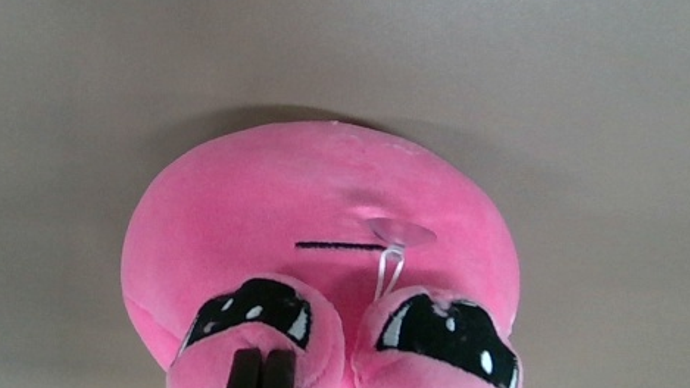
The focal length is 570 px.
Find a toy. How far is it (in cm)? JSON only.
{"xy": [325, 241], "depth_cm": 21.4}
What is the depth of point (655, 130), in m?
0.313
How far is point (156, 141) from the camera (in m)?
0.326
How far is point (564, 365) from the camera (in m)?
0.368
